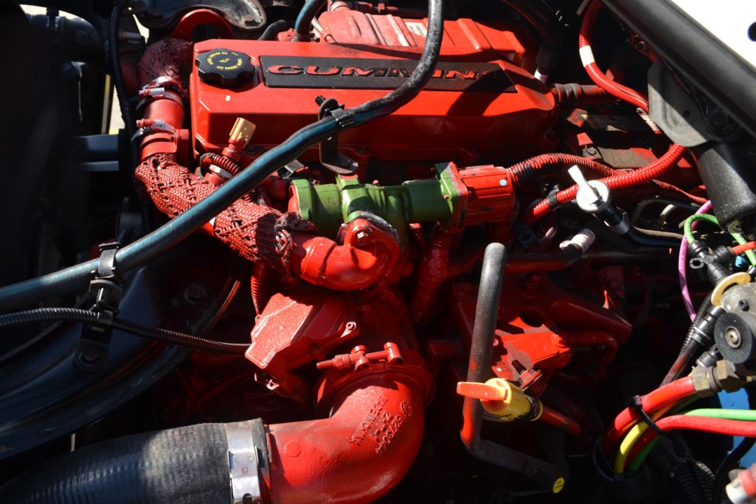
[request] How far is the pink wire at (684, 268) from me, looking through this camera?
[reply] 1.62 m, roughly.
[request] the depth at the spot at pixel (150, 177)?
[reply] 1.58 m, roughly.
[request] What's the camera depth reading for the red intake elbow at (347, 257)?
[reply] Roughly 1.44 m from the viewpoint.
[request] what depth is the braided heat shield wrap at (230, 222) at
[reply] 1.49 m from the camera.
